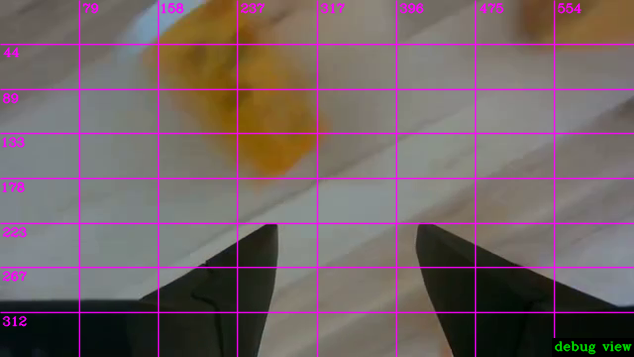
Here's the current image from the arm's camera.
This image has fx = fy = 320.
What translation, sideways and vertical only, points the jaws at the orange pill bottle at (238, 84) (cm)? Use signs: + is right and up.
-5, 4
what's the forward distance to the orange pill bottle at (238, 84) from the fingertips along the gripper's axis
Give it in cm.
6
